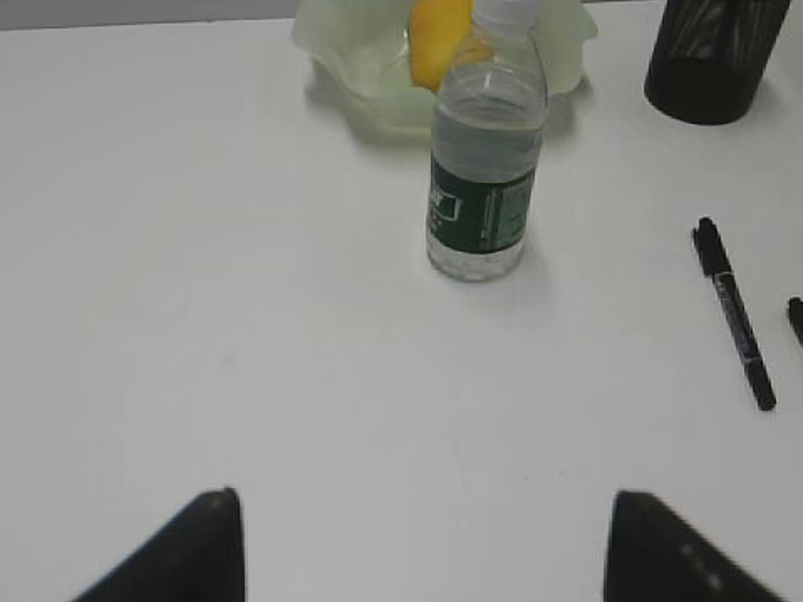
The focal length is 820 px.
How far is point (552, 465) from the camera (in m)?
0.410
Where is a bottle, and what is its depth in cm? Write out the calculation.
Position in the image: (492, 108)
Edge pixels: (434, 112), (542, 131)
Apparent size = sqrt((542 - 434)**2 + (131 - 112)**2) = 110 px
True size ~ 5.5 cm
Distance from the camera = focal length * true size / apparent size = 820 * 5.5 / 110 = 41.0 cm
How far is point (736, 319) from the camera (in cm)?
46.8
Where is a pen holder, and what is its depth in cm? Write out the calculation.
Position in the image: (726, 7)
Edge pixels: (663, 19), (772, 47)
Apparent size = sqrt((772 - 663)**2 + (47 - 19)**2) = 113 px
True size ~ 7.5 cm
Distance from the camera = focal length * true size / apparent size = 820 * 7.5 / 113 = 54.4 cm
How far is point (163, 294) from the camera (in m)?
0.478
